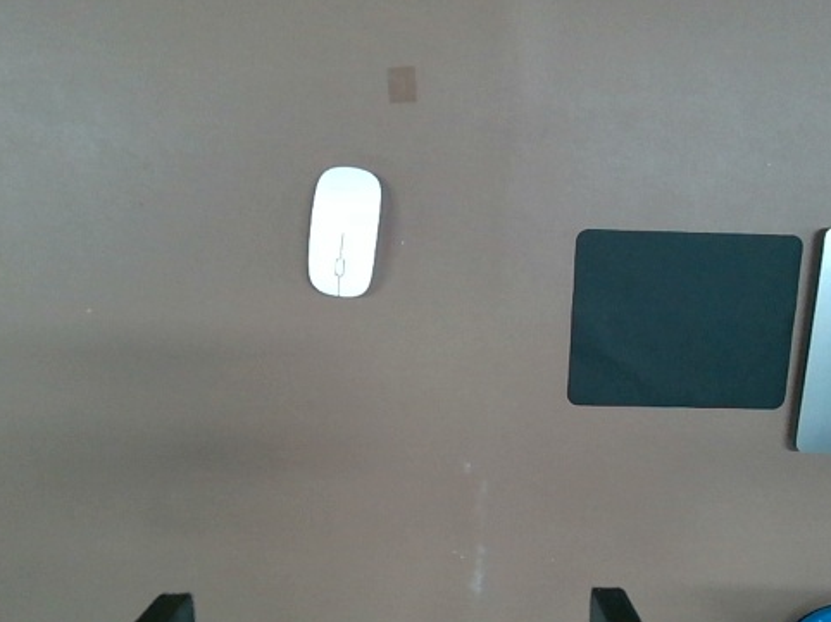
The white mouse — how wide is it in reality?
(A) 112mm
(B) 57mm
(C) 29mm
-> (B) 57mm
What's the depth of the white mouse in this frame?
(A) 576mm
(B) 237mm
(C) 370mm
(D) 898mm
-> (A) 576mm
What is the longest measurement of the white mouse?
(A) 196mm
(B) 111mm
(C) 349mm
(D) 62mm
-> (B) 111mm
